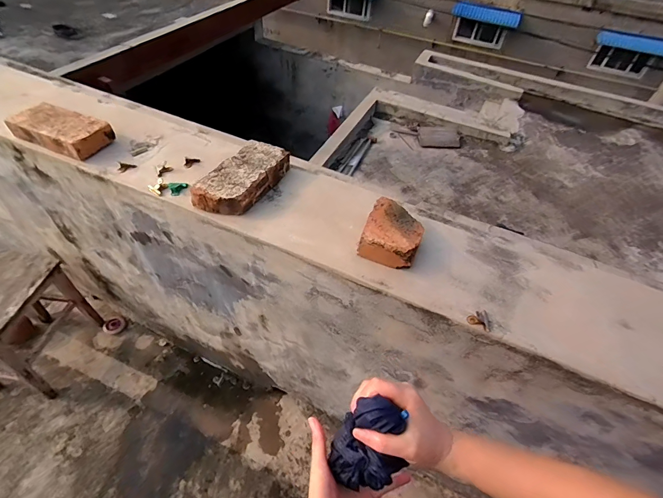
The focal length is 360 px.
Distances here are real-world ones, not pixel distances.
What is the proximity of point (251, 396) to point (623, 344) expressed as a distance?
1.254 meters

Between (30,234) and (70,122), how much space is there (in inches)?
31.74

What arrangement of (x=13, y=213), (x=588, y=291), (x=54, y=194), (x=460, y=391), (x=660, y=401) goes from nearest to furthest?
1. (x=660, y=401)
2. (x=588, y=291)
3. (x=460, y=391)
4. (x=54, y=194)
5. (x=13, y=213)

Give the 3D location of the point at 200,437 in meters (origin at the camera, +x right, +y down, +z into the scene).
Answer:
(-0.489, 0.704, 1.333)

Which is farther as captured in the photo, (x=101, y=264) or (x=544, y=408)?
(x=101, y=264)

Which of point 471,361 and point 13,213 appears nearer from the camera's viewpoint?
point 471,361

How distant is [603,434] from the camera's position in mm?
676

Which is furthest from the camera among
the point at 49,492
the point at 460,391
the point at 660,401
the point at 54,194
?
the point at 49,492

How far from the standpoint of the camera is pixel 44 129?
84.5 centimetres

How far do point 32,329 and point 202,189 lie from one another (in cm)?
138.8

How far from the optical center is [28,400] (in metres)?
1.367

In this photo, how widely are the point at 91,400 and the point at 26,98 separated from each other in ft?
3.587

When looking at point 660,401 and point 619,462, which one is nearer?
point 660,401

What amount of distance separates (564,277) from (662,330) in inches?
6.96

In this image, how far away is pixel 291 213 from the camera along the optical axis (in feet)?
2.583

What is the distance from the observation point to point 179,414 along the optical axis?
1.378m

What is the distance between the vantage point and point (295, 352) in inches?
42.21

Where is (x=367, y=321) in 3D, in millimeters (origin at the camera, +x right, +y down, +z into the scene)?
(78, 156, 768)

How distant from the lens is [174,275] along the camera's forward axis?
105.8cm

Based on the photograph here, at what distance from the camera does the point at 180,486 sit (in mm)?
1226

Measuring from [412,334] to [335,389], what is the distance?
50.6 cm

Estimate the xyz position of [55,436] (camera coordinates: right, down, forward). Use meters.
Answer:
(-1.000, 0.681, 1.298)

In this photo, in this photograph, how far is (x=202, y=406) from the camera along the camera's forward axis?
140.6 centimetres
